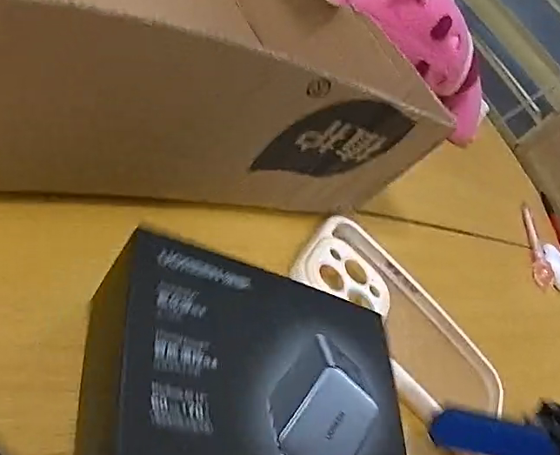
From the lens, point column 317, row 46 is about 0.333 m away.
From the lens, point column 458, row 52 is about 0.455 m away.
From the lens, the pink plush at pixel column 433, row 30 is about 0.436 m away.
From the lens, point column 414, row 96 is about 0.279 m away.
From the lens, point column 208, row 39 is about 0.160 m away.
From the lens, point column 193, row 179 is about 0.223 m away.
